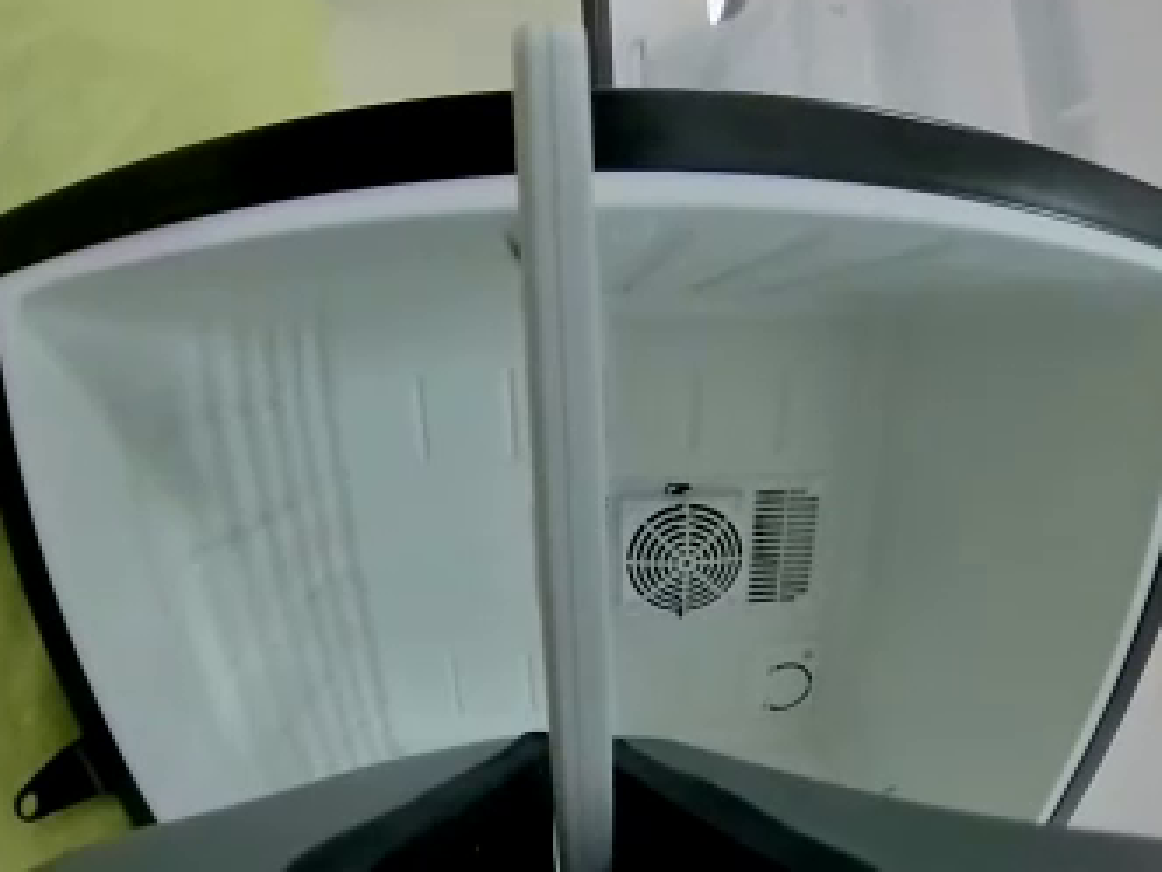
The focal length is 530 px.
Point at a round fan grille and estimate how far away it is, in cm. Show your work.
Position in the image: (687, 551)
Edge pixels: (628, 558), (740, 558)
Span in the image = 740 - 628 = 112 px
Actual span ≈ 8.1 cm
Depth = focal length · actual span / span in the image = 530 · 8.1 / 112 = 38.3 cm
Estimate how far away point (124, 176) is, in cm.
11.1
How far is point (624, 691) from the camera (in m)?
0.39
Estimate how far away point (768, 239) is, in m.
0.15
